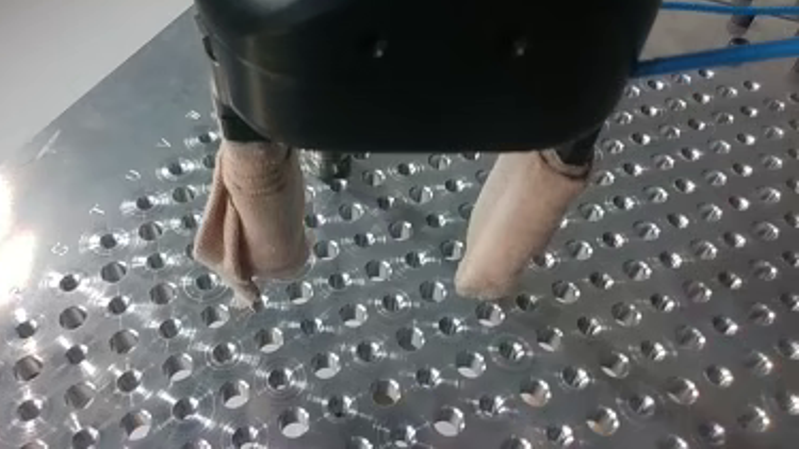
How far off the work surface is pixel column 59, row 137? 0.0 cm
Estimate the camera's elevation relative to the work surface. 17.7 cm
